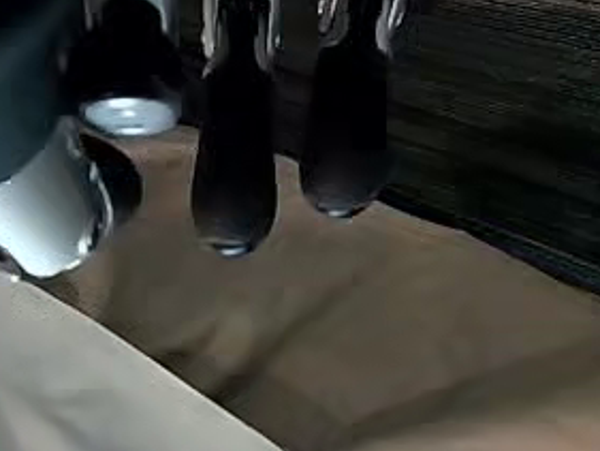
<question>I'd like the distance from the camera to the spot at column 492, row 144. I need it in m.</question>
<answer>0.644 metres, roughly.</answer>
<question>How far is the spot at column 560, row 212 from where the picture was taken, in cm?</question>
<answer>About 64.1 centimetres from the camera.</answer>
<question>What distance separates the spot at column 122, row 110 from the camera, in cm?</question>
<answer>Estimated at 11.7 centimetres.</answer>
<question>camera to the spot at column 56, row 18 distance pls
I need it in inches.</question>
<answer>Somewhere near 2.4 inches.</answer>
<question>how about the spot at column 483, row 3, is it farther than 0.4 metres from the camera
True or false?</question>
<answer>true</answer>
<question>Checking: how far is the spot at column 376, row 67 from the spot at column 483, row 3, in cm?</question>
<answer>About 52.5 centimetres, straight-line.</answer>
